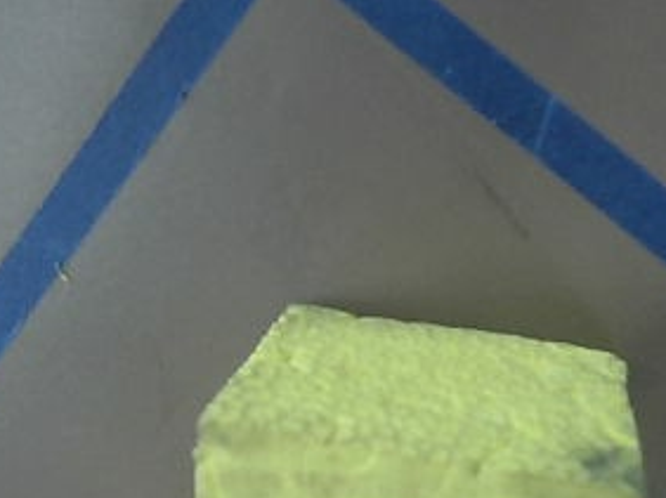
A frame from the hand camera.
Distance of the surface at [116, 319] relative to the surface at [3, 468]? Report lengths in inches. The estimated distance from the surface at [116, 319] to the surface at [3, 468] is 1.6 in.
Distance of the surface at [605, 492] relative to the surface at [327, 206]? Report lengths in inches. The estimated distance from the surface at [605, 492] to the surface at [327, 206] is 3.0 in.
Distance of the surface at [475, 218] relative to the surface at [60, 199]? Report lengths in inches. The estimated distance from the surface at [475, 218] to the surface at [60, 199] is 3.0 in.
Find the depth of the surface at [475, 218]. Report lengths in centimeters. The range from the camera to the surface at [475, 218] is 18.6 cm.
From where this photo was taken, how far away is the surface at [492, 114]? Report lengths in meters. The camera is separated from the surface at [492, 114] by 0.182 m.
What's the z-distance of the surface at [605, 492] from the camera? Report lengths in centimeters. The distance from the camera to the surface at [605, 492] is 13.3 cm.
